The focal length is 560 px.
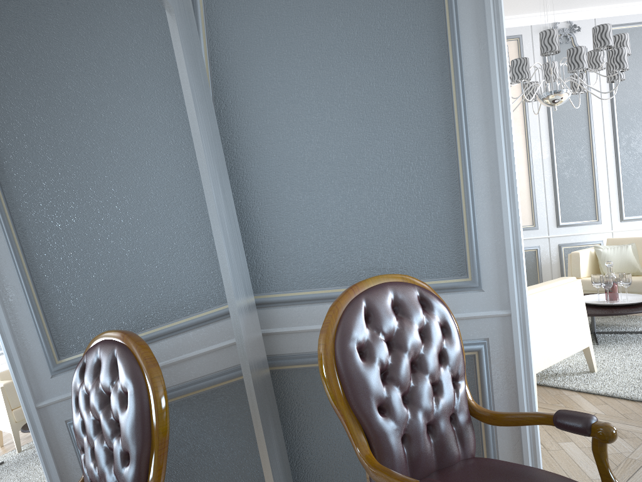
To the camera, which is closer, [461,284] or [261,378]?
[261,378]

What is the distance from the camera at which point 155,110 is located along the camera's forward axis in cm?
114

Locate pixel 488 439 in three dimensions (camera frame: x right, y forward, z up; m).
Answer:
(0.51, 1.71, -0.64)

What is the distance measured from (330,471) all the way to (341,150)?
1.01 meters

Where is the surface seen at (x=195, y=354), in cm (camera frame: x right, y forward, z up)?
(-24, 107, -24)

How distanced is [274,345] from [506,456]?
2.62ft

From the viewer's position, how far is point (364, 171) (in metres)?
1.73

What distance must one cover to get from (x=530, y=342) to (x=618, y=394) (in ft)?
4.59

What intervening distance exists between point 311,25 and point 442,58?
16.5 inches

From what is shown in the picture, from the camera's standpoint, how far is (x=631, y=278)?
3875mm

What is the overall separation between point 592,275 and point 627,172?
1783mm

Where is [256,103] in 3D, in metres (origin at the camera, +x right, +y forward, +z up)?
(-0.20, 1.74, 0.40)

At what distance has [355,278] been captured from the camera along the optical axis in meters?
1.74

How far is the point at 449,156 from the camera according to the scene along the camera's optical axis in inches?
67.5

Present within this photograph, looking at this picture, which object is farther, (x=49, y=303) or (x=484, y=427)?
(x=484, y=427)

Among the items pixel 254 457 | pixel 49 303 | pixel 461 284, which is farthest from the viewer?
pixel 461 284

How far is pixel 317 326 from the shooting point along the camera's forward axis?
174 centimetres

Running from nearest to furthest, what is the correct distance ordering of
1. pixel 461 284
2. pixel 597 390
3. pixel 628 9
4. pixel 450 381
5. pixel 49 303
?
pixel 49 303, pixel 450 381, pixel 461 284, pixel 597 390, pixel 628 9

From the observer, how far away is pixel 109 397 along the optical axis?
2.32 ft

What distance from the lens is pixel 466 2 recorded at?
1.70 m

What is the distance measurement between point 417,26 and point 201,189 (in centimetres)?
86

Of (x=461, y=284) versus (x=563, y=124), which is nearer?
(x=461, y=284)

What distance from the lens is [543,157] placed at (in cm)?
526
